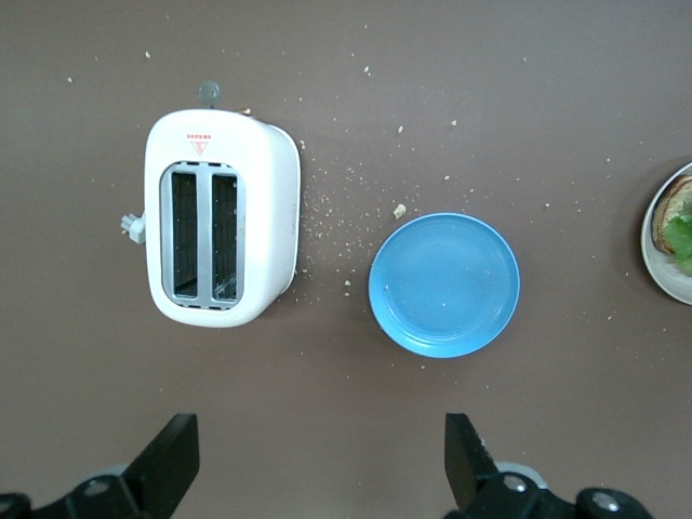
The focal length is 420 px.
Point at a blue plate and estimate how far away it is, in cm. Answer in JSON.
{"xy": [443, 285], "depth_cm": 57.0}
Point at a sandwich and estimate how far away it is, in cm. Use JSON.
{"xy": [671, 226], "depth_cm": 51.0}
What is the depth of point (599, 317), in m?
0.569
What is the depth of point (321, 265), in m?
0.583
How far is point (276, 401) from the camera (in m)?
0.630
